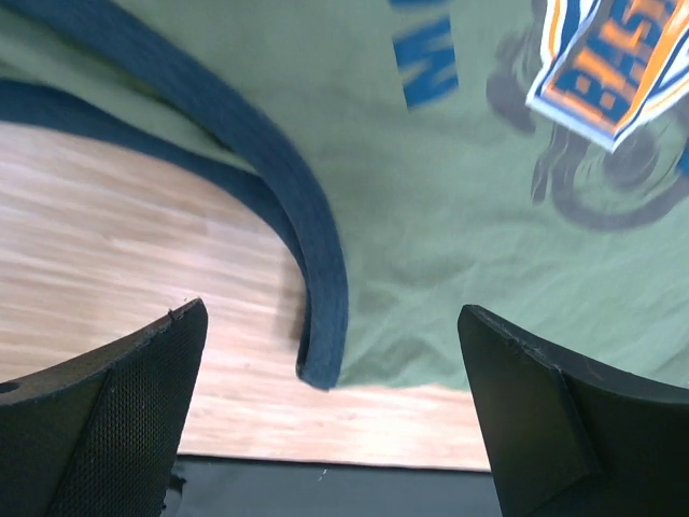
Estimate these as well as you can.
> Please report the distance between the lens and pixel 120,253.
17.2 cm
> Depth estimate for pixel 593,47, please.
18.6 cm
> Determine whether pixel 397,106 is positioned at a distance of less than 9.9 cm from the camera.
No
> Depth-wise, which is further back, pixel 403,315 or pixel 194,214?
Pixel 403,315
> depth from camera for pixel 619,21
18.3 cm
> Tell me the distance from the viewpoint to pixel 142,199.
16.4 cm
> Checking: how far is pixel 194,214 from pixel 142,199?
2.0 cm
